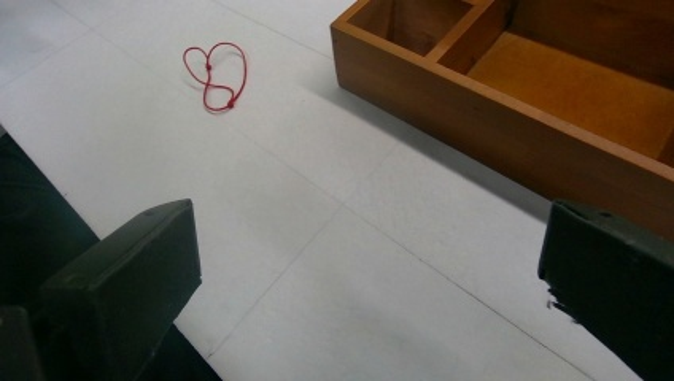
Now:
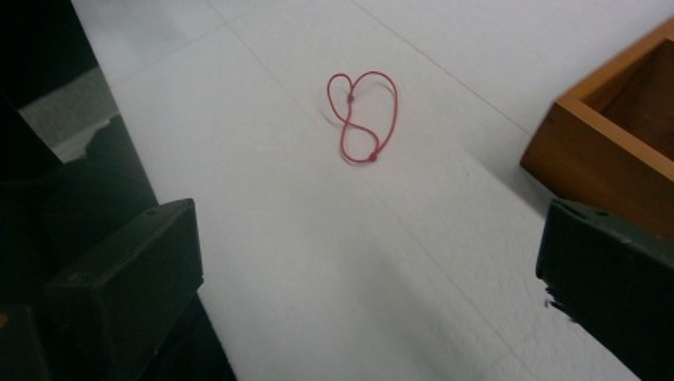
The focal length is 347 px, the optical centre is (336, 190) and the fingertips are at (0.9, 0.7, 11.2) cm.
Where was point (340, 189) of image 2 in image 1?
[208, 133]
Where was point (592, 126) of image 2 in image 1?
[361, 39]
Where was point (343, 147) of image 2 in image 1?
[206, 103]
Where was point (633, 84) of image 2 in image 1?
[396, 14]
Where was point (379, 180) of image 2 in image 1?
[237, 119]
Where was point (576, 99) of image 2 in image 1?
[344, 21]
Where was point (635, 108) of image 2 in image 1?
[406, 31]
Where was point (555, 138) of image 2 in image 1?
[346, 56]
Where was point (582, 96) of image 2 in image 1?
[348, 18]
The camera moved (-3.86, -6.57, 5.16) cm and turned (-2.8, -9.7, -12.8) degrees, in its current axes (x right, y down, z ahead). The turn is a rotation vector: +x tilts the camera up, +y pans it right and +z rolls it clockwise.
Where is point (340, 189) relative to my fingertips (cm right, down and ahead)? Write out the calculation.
Same point in image 1: (208, 133)
Lens distortion: small
Without the rotation = (208, 133) rotated by (2.8, 9.7, 12.8) degrees = (287, 99)
Disparity in y = 99 - 189 = -90 px
Pixels from centre = 99 - 190 = -91 px
Depth = (focal length * move down - pixels from centre * move ahead) / disparity = (347 * (-6.57) - (-91) * 5.16) / (-90) = (-2279.79 - (-469.56)) / (-90) = -1810.23 / (-90) = 20.1 cm
Right of the camera = (x - centre x) * depth / focal length = (340 - 336) * 20.1 / 347 = 0.2 cm
Down from the camera = (y - centre y) * depth / focal length = (189 - 190) * 20.1 / 347 = -0.1 cm
Offset = (right, down, depth) - fingertips = (0.2, -0.1, 20.1) - (0.9, 0.7, 11.2) = (-0.7, -0.8, 8.9) cm
Between the fingers? no
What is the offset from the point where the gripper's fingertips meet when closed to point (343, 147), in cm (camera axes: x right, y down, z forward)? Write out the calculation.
Same point in image 1: (206, 103)
Lens distortion: small
Without the rotation = (206, 103) rotated by (2.8, 9.7, 12.8) degrees = (291, 69)
Disparity in y = 69 - 147 = -78 px
Pixels from centre = 69 - 190 = -121 px
Depth = (focal length * move down - pixels from centre * move ahead) / disparity = (347 * (-6.57) - (-121) * 5.16) / (-78) = (-2279.79 - (-624.36)) / (-78) = -1655.43 / (-78) = 21.2 cm
Right of the camera = (x - centre x) * depth / focal length = (343 - 336) * 21.2 / 347 = 0.4 cm
Down from the camera = (y - centre y) * depth / focal length = (147 - 190) * 21.2 / 347 = -2.6 cm
Offset = (right, down, depth) - fingertips = (0.4, -2.6, 21.2) - (0.9, 0.7, 11.2) = (-0.5, -3.3, 10.0) cm
Between the fingers? no
